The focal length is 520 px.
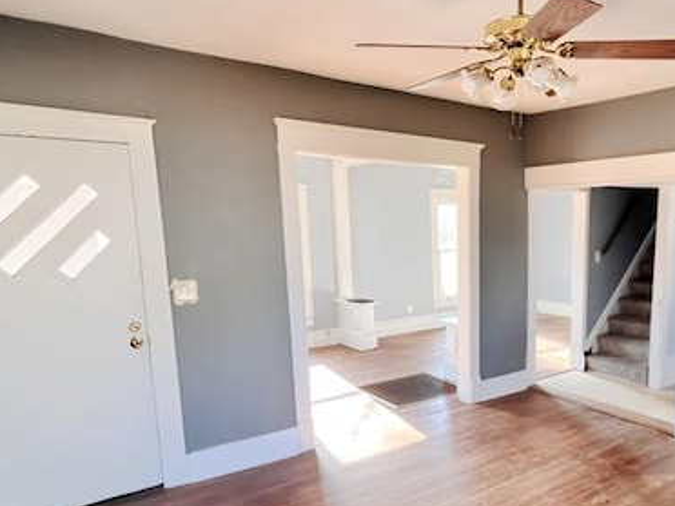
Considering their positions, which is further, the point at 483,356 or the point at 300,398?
the point at 483,356

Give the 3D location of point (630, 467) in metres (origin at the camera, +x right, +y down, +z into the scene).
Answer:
(1.93, 1.41, 3.05)

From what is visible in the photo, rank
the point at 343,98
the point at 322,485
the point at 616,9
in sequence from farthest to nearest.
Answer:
the point at 343,98 > the point at 322,485 > the point at 616,9

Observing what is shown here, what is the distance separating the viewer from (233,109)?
3.52 metres

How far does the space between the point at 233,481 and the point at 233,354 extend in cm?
81

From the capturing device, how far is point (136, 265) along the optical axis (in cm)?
327

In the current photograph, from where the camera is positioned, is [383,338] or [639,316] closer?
[639,316]

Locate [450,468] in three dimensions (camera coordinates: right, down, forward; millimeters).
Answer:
(748, 1432, 3262)

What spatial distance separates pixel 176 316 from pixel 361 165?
4549mm

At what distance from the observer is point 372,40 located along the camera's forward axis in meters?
2.96

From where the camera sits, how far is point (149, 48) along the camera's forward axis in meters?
3.30

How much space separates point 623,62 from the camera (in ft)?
10.00

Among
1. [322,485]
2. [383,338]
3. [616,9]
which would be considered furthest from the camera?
[383,338]

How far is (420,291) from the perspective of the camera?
7976mm

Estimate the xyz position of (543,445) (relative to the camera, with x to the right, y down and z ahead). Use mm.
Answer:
(1491, 1397, 3487)

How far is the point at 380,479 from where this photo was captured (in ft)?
10.6

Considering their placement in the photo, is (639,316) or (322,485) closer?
(322,485)

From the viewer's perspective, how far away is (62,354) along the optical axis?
3115 millimetres

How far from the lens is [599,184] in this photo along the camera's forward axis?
411cm

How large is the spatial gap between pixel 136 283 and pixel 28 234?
1.80 feet

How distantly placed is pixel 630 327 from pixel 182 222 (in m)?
4.67

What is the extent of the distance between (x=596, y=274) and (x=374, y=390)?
2808 mm

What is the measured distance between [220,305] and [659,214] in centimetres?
403
